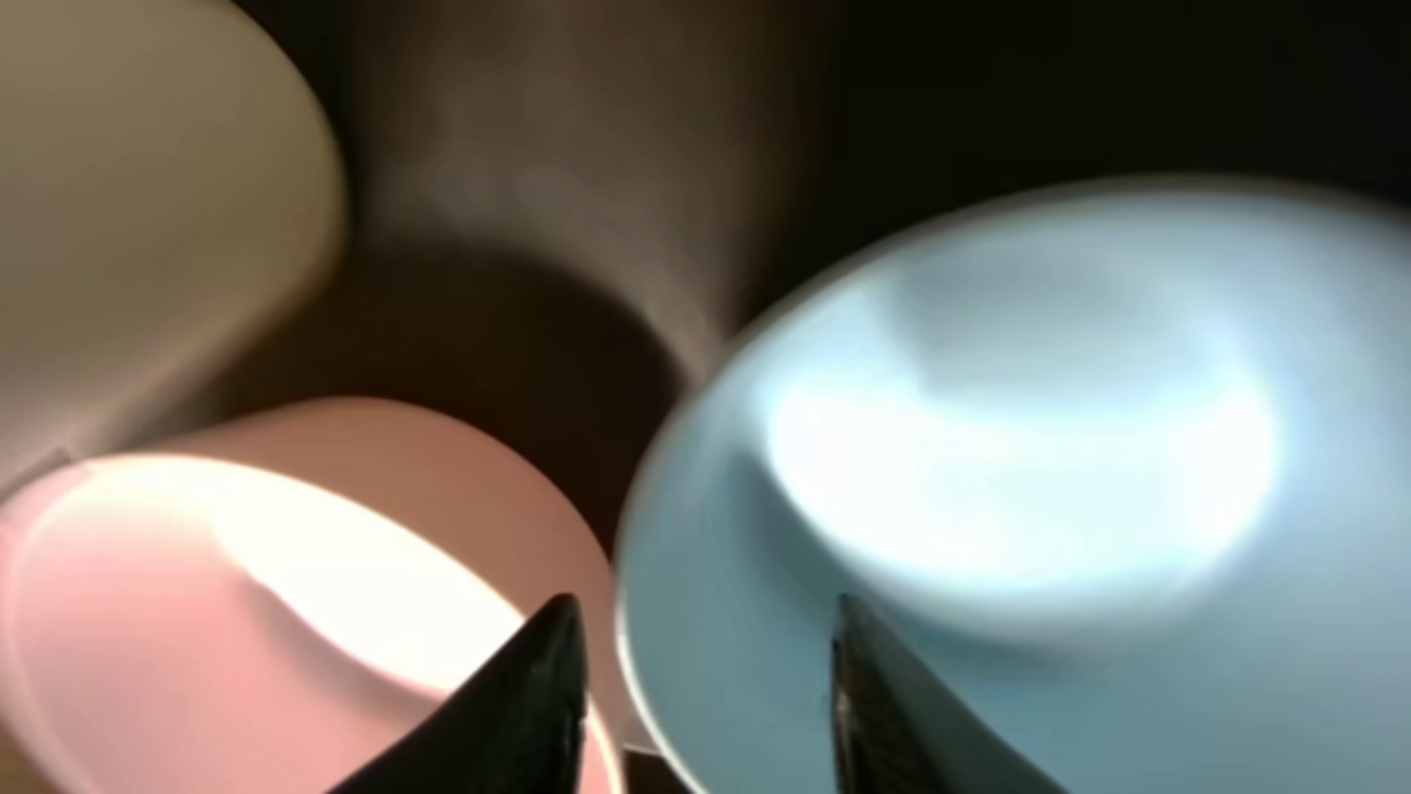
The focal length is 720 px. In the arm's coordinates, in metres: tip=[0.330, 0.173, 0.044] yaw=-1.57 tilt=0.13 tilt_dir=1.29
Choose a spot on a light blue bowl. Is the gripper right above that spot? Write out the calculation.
Light blue bowl: at (1213, 680)
Where the gripper would land: (725, 504)
Error right in the image ≈ 0.089 m
Error up in the image ≈ -0.027 m
Image right, in the arm's axes = (cos(yaw), sin(yaw)) = (cos(-1.57), sin(-1.57)) = (0.001, -1.000)
Image up, in the arm's axes = (-sin(yaw), cos(yaw)) = (1.000, 0.001)
Move = error right * image right + error up * image up = 0.089 * (0.001, -1.000) + (-0.027) * (1.000, 0.001) = (-0.027, -0.089) m
Goal = tip + move = (0.330, 0.173) + (-0.027, -0.089) = (0.303, 0.084) m
Length of the move = sqrt((-0.027)^2 + (-0.089)^2) = 0.093 m
Lined up (within 0.02 m)? 0.093 >= 0.02, so no
